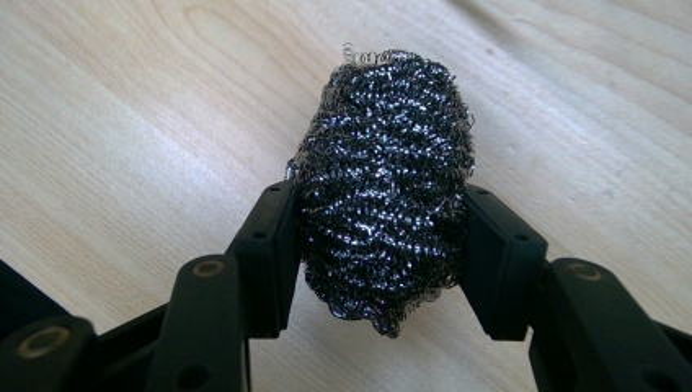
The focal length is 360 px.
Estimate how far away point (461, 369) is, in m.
0.146
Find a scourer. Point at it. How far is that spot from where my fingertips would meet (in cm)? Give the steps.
Where the fingertips would meet: at (373, 216), depth: about 11.2 cm
Scourer: at (381, 167), depth: about 7.2 cm
Forward = object depth - fingertip depth = 7.2 - 11.2 = -4.0 cm
Right of the fingertips: about -0.2 cm
Down from the fingertips: about -1.2 cm
Total distance = sqrt(forward^2 + right^2 + down^2) = sqrt((-4.0)^2 + (-0.2)^2 + (-1.2)^2) = 4.2 cm
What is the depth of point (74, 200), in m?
0.153
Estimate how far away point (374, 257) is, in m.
0.071
